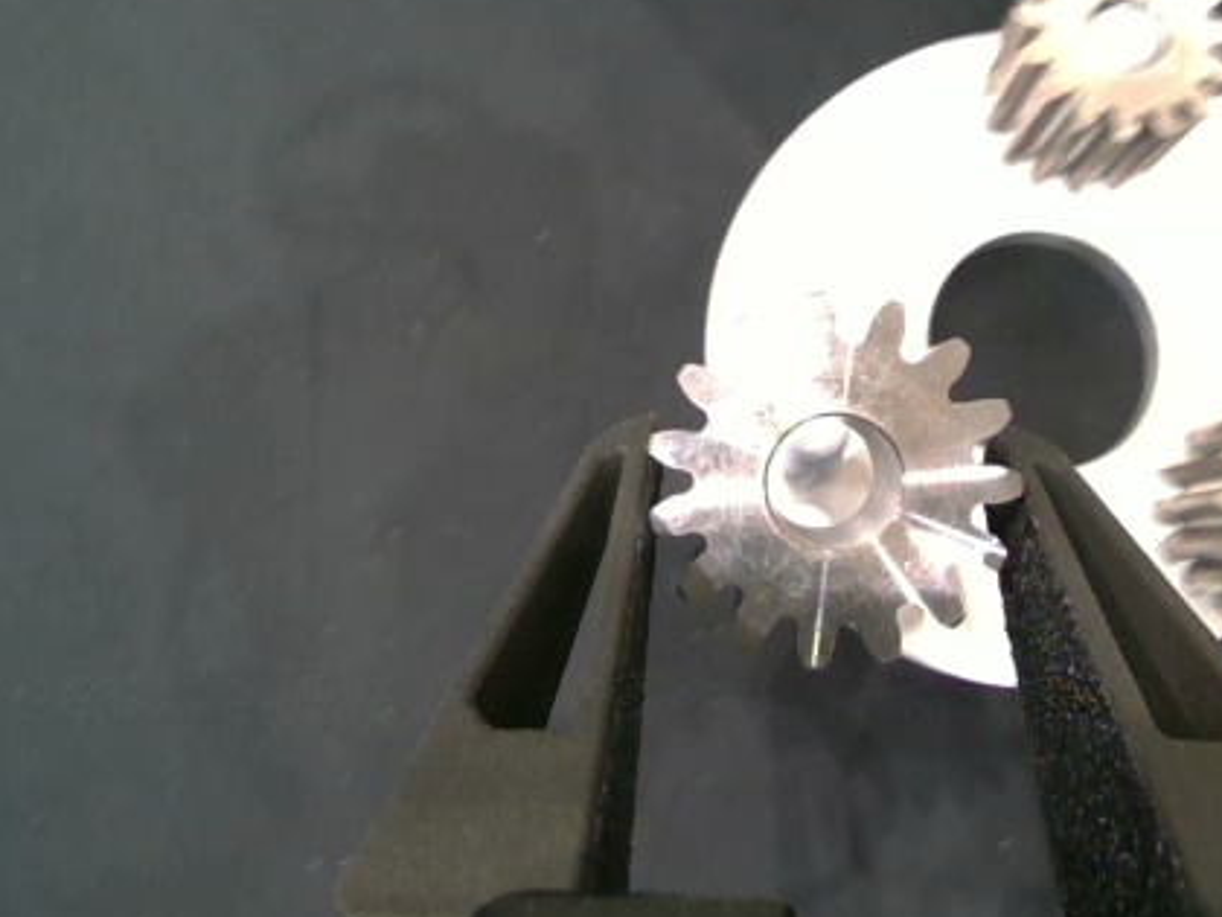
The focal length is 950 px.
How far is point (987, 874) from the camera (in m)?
0.195
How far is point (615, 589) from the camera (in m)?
0.090
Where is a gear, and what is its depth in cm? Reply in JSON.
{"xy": [842, 481], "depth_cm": 10.7}
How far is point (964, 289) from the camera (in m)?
0.206
